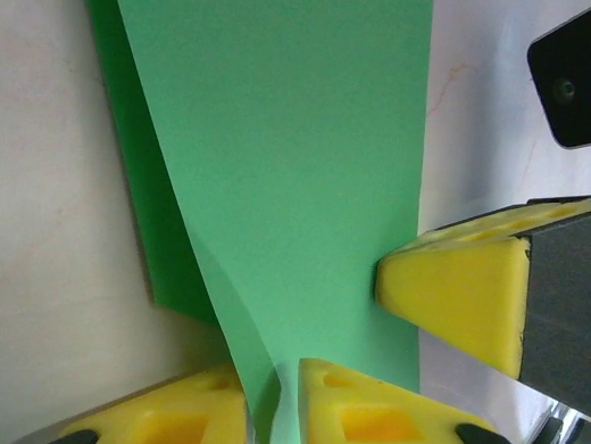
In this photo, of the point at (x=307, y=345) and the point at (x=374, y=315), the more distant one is the point at (x=374, y=315).
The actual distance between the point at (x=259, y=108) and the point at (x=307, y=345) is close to 0.061 m.
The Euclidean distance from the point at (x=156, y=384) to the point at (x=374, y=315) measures 0.073 m.
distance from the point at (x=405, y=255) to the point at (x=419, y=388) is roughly 0.078 m
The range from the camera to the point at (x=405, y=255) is 0.126 m.
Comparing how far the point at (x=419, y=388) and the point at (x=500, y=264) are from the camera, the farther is the point at (x=419, y=388).
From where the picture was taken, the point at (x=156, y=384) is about 0.085 m away.
